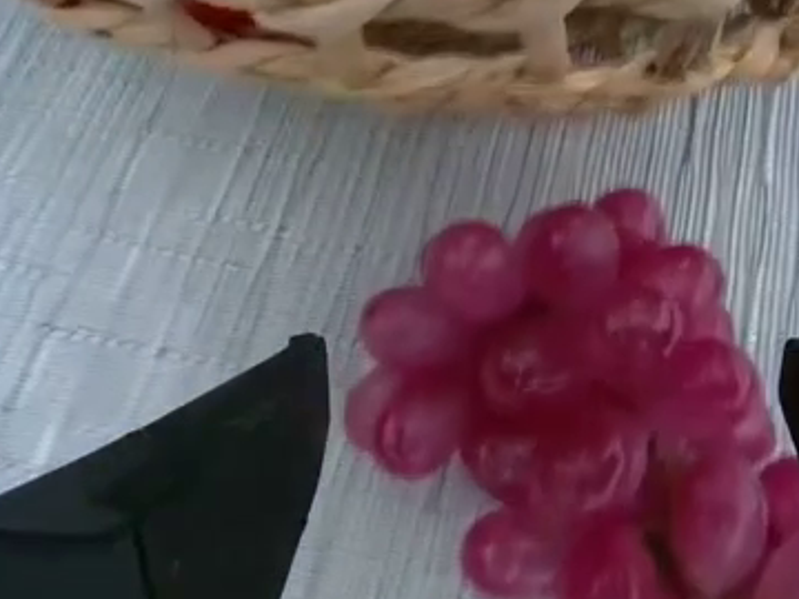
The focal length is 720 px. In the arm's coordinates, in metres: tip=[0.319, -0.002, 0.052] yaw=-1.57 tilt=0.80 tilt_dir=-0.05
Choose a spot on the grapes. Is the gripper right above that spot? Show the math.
Grapes: at (593, 396)
Spot straight below the gripper: (557, 384)
Gap right in the image ≈ 0.007 m
Gap up in the image ≈ -0.002 m
Image right, in the arm's axes = (cos(yaw), sin(yaw)) = (cos(-1.57), sin(-1.57)) = (0.001, -1.000)
Image up, in the arm's axes = (-sin(yaw), cos(yaw)) = (1.000, 0.001)
Move = gap right · image right + gap up · image up = 0.007 · (0.001, -1.000) + (-0.002) · (1.000, 0.001) = (-0.002, -0.007) m
Target = tip + move = (0.319, -0.002) + (-0.002, -0.007) = (0.317, -0.009) m
Length of the move = √((-0.002)² + (-0.007)²) = 0.007 m
Lined up (within 0.02 m)? 0.007 < 0.02, so yes
